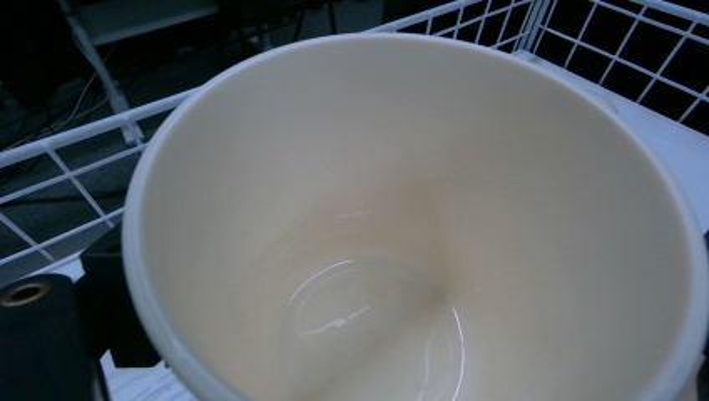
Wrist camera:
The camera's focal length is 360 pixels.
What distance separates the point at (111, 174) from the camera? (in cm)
139.2 cm

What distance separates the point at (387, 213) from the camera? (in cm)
13.9 cm

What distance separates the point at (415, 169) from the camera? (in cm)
12.6 cm

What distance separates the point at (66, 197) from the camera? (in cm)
131.6 cm

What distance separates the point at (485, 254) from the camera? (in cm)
12.1 cm

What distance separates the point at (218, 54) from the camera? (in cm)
193.7 cm

